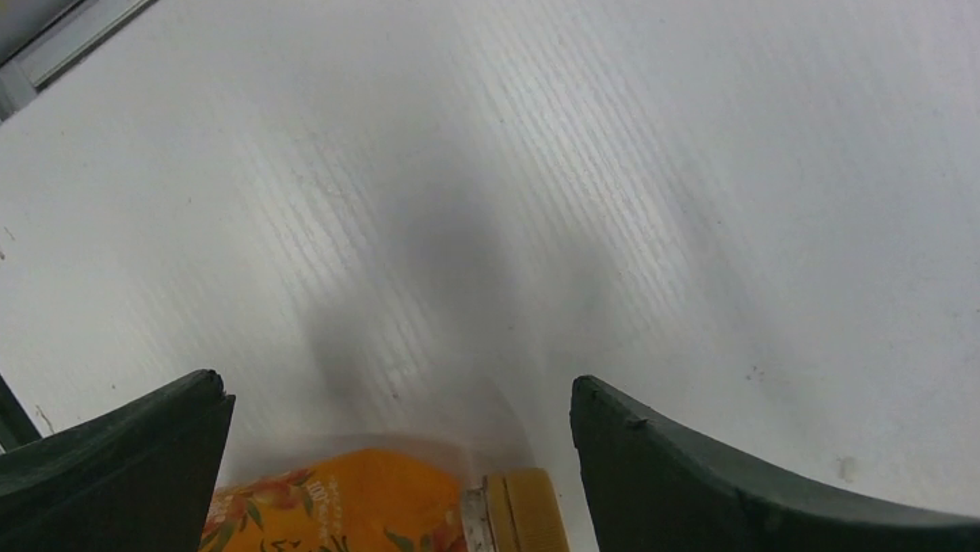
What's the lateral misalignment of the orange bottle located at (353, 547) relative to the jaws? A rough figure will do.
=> It comes to 1 cm to the left.
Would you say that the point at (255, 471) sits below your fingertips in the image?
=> Yes.
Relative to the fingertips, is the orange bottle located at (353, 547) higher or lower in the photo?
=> In the photo, the orange bottle located at (353, 547) appears lower than the fingertips.
